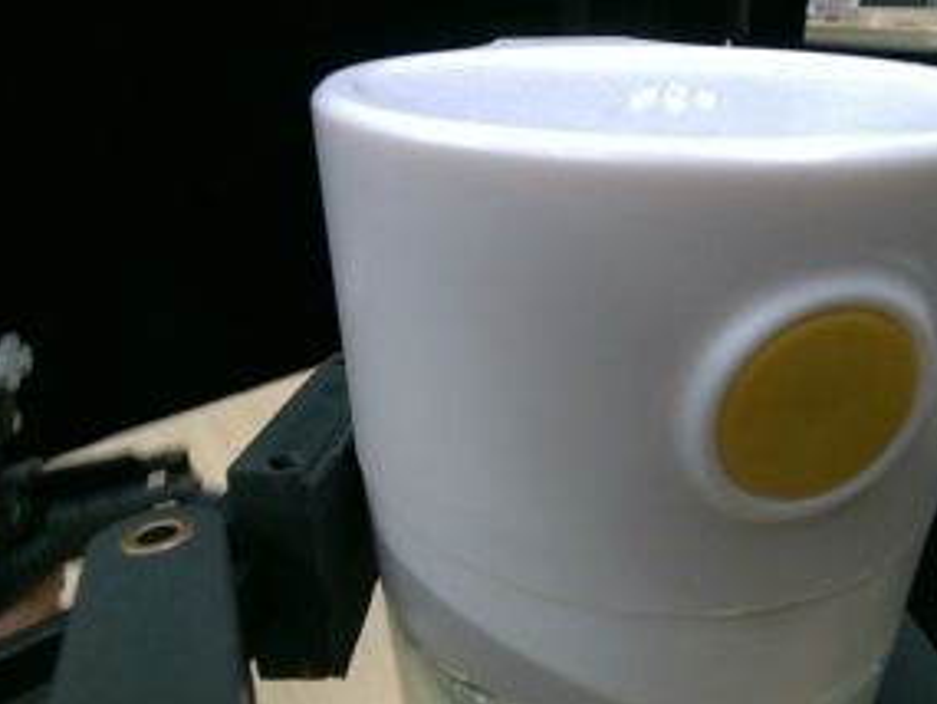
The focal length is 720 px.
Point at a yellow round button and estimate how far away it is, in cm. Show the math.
Pixel: (820, 396)
Edge pixels: (737, 484), (897, 323)
Size in pixels = sqrt((897 - 737)**2 + (484 - 323)**2) = 227 px
Physical size ~ 1.7 cm
Depth = focal length * physical size / size in pixels = 720 * 1.7 / 227 = 5.4 cm
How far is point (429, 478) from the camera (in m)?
0.063
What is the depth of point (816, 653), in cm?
6.8
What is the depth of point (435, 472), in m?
0.063
